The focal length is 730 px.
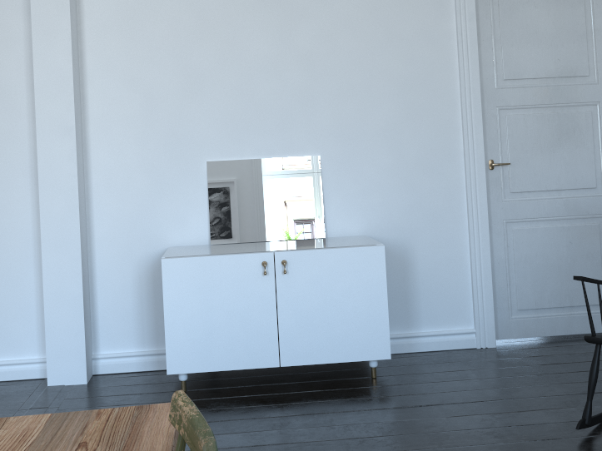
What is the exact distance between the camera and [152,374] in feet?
14.5

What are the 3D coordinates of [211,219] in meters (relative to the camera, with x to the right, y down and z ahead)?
(-0.54, -0.04, 4.43)

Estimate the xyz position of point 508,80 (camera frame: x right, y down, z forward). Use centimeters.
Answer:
(132, -93, 465)

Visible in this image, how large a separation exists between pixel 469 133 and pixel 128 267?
225 cm

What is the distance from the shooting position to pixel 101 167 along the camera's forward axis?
438cm

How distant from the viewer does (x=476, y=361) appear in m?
4.39

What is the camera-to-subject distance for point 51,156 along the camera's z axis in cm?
415

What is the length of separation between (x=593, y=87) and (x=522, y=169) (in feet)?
2.30

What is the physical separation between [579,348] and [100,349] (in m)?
2.87

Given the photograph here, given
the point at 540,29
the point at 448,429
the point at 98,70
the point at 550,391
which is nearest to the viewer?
the point at 448,429

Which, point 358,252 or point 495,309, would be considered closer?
point 358,252

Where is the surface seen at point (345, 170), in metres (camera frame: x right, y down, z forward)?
(0.27, -0.34, 4.53)

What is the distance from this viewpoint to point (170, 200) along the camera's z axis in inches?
175

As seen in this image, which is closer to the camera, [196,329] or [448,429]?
[448,429]

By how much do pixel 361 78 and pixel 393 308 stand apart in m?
1.43

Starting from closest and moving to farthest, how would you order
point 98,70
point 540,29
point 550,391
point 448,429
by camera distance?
point 448,429 → point 550,391 → point 98,70 → point 540,29

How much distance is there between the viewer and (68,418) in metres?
1.51

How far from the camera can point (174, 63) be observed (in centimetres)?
437

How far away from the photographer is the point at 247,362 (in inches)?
157

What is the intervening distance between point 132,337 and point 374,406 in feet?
5.22

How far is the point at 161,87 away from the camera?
14.4ft

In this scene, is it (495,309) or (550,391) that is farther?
(495,309)

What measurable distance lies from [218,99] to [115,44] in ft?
2.33
